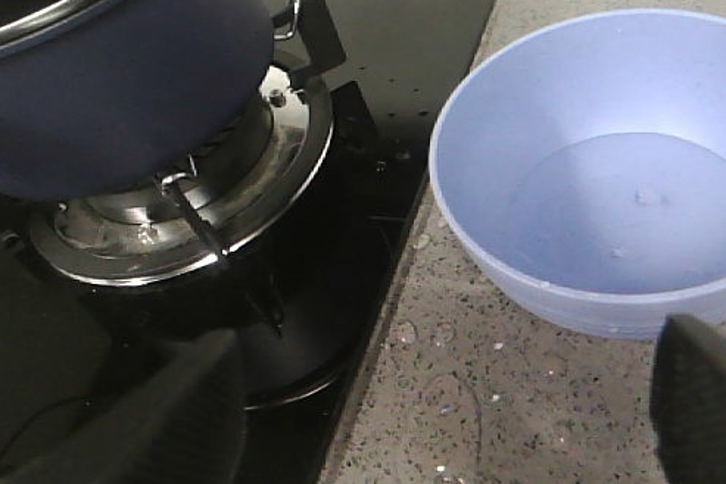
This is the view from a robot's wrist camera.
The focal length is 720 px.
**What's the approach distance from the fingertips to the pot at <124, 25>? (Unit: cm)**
18.1 centimeters.

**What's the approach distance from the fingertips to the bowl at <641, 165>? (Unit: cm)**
21.0 centimeters.

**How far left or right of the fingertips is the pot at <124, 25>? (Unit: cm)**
12.2 centimeters to the left.

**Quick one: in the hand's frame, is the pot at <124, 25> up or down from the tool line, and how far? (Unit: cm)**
2.9 centimeters up.

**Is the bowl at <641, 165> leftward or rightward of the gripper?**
Right.

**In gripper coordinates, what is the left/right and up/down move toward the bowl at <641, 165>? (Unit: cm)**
8.9 centimeters to the right, 3.9 centimeters down.

